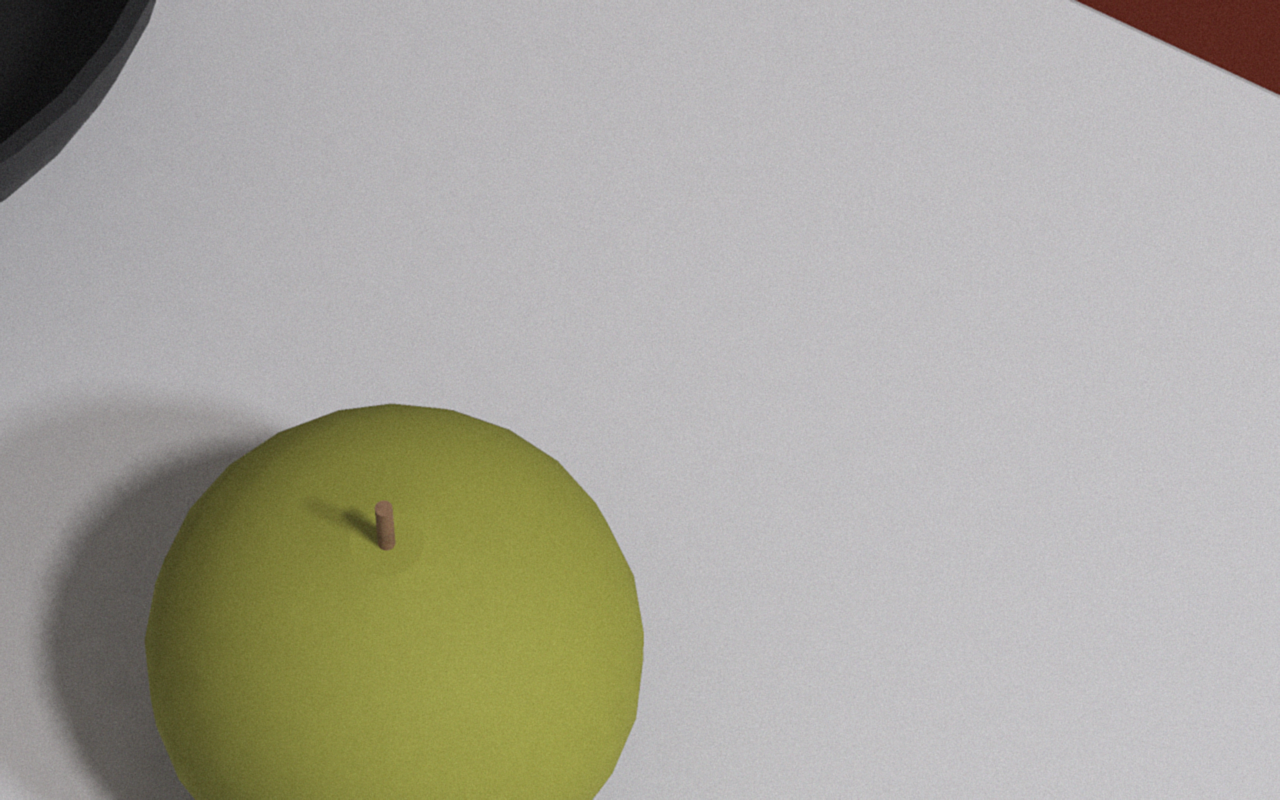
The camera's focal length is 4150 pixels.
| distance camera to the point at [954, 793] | 641 mm. |
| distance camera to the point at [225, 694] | 586 mm. |
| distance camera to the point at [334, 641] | 580 mm. |
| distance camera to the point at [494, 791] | 587 mm. |
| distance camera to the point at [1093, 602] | 658 mm. |
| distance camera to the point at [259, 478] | 597 mm. |
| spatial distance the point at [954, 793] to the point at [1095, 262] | 101 mm. |
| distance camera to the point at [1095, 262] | 690 mm. |
